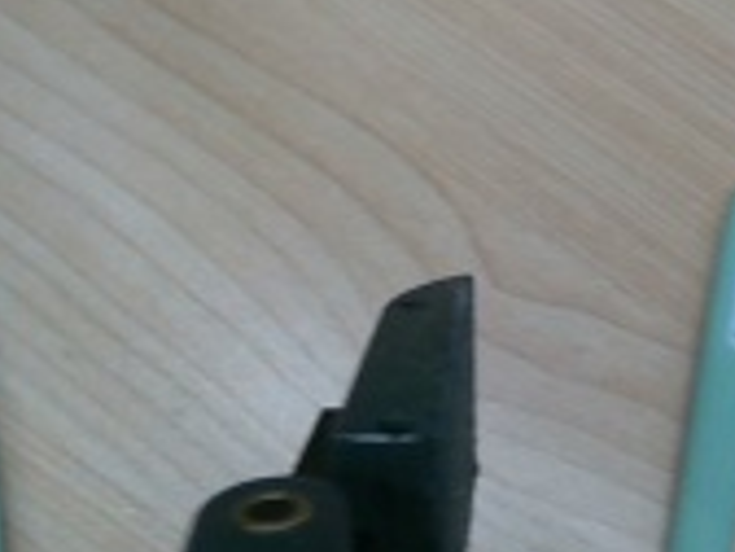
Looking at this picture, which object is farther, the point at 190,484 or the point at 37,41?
the point at 37,41

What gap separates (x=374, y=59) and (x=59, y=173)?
69 mm

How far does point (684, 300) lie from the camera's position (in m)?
0.18

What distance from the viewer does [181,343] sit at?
187 millimetres

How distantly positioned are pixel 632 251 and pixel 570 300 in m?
0.02

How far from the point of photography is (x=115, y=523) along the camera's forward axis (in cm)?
17.3

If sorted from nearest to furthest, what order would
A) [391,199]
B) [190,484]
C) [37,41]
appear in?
1. [190,484]
2. [391,199]
3. [37,41]

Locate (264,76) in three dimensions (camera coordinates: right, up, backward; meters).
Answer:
(-0.021, 0.043, -0.213)

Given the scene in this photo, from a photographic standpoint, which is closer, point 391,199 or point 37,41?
point 391,199

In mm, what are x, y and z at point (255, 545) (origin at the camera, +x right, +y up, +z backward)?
(-7, -19, -68)

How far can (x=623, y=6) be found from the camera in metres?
0.22

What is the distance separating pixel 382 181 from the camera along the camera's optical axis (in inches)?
7.90

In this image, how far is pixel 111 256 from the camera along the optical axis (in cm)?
19.6

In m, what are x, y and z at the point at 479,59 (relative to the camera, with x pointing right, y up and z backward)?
(0.026, 0.049, -0.214)

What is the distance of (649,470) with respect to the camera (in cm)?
17.0

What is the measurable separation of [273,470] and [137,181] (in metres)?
0.07

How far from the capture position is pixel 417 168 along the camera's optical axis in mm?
202

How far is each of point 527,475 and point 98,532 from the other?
0.07 metres

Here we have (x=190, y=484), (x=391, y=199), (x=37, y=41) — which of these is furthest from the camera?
(x=37, y=41)

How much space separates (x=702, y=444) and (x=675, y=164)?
0.07 meters

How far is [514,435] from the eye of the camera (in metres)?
0.17

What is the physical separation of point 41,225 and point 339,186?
58mm
